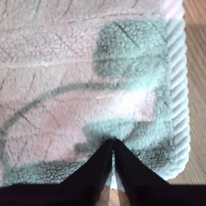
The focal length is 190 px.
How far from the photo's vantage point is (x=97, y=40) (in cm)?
11.2

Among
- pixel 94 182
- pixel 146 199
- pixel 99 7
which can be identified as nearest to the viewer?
pixel 146 199

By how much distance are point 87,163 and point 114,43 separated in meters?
0.07

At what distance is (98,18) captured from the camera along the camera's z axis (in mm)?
109

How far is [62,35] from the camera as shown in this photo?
112 millimetres

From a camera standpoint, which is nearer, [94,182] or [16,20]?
[94,182]

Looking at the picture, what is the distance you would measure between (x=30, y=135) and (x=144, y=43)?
9.1cm

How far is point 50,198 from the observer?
53 mm

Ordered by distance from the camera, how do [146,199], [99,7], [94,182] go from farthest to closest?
[99,7] > [94,182] > [146,199]

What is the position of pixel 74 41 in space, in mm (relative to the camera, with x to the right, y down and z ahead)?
(-17, -35, 113)

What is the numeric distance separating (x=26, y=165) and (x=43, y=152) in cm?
1.5

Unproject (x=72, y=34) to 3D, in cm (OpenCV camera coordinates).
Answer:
(-1.7, -3.9, 11.2)

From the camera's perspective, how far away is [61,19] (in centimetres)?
11.0

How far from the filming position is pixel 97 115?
0.12 metres

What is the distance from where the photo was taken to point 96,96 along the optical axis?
4.66 inches

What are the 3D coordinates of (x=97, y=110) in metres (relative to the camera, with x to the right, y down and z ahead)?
(-0.003, 0.004, 0.120)

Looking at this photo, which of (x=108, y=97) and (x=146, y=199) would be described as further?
(x=108, y=97)

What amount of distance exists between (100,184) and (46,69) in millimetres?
73

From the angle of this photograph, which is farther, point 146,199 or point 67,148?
point 67,148

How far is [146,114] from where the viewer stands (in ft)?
0.39

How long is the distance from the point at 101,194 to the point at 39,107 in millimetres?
66

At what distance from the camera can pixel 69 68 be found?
0.384 feet
